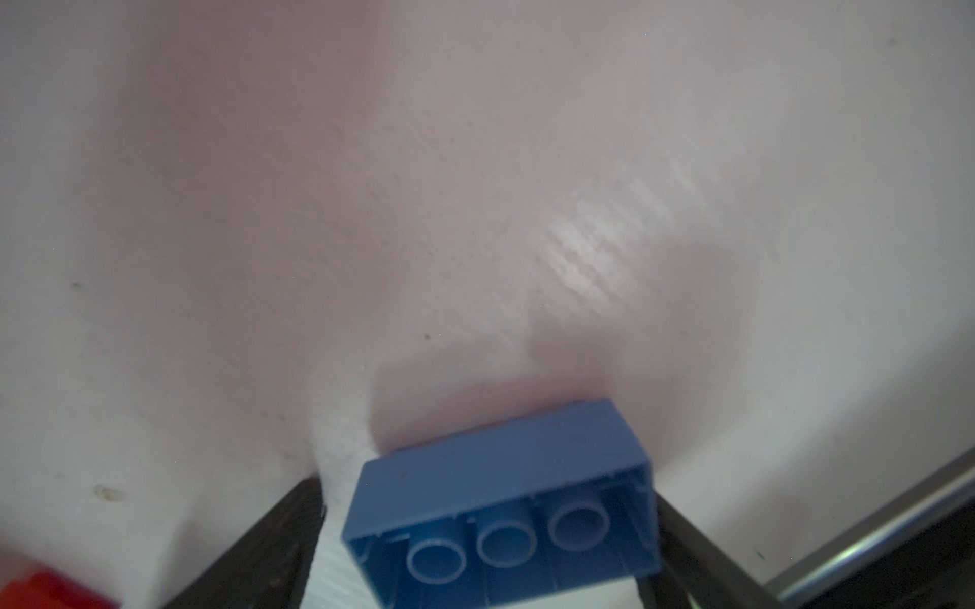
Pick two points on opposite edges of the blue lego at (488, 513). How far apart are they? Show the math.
Actual size ≈ 6.3 cm
Edges: (345, 542), (651, 481)
Apparent size = √((651 - 345)² + (542 - 481)²) = 312 px
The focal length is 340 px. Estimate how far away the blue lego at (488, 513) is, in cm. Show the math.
Distance = focal length · actual size / apparent size = 340 · 6.3 / 312 = 6.9 cm
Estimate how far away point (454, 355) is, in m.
0.084
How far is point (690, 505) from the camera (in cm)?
10.2
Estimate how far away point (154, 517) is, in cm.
9.8
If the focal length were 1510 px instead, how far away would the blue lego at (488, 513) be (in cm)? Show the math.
Distance = focal length · actual size / apparent size = 1510 · 6.3 / 312 = 30.5 cm
